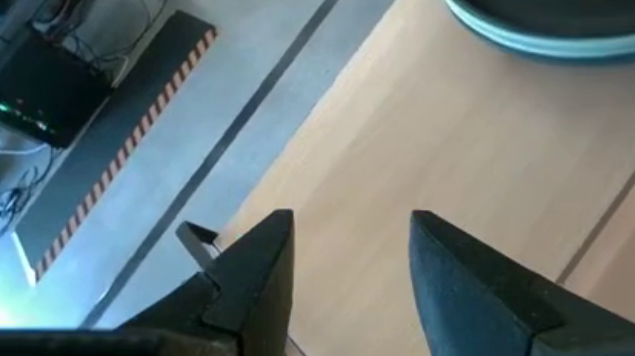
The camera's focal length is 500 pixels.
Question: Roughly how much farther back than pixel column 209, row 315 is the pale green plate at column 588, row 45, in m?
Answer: 0.16 m

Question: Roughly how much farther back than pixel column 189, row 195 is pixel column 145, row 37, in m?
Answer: 0.81 m

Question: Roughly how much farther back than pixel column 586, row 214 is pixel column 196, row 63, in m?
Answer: 2.21 m

